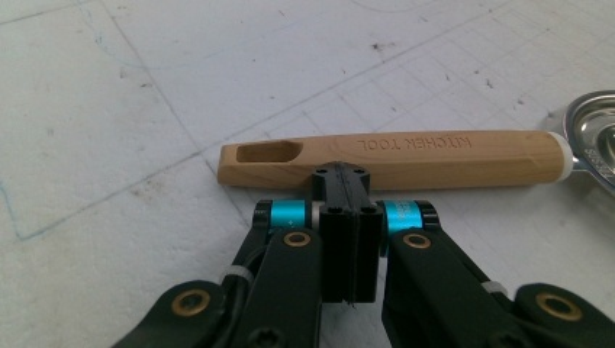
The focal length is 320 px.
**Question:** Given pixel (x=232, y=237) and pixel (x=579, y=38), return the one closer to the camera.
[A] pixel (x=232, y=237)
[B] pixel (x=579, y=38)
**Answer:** A

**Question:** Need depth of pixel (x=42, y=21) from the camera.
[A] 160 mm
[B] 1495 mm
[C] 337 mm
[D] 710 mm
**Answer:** A

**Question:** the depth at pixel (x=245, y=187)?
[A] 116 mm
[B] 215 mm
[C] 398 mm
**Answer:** A

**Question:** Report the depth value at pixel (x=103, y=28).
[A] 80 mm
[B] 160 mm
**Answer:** B

